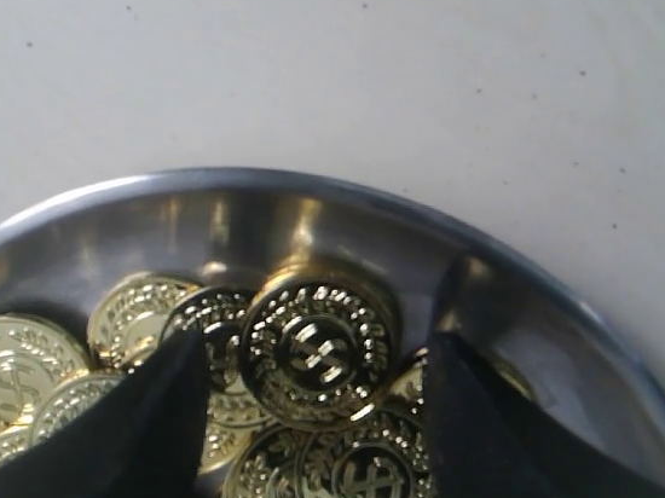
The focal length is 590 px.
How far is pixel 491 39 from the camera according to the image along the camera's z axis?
11.8cm

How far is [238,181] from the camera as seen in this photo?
11.8cm

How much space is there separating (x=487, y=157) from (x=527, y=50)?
0.87 inches

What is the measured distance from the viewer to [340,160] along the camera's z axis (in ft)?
0.411

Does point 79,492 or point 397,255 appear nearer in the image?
point 79,492

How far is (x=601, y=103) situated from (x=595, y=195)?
0.72 inches

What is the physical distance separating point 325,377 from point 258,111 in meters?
0.058

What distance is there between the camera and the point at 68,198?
120 millimetres

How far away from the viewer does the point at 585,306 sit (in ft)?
0.401

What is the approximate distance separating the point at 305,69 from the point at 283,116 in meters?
0.011

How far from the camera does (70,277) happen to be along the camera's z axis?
0.131 m

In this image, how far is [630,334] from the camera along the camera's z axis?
0.128 m

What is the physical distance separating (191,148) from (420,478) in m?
0.086

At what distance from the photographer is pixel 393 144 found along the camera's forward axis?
124mm

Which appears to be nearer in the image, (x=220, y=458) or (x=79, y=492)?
(x=79, y=492)

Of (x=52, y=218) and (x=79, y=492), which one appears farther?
(x=52, y=218)

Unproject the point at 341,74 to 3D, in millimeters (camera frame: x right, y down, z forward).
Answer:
(2, -36, 122)

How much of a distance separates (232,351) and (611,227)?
3.28 inches

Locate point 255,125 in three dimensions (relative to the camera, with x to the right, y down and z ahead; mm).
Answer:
(-16, -26, 125)

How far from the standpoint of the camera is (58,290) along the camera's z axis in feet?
0.432

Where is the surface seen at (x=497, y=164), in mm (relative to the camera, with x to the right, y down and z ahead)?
(34, -17, 123)
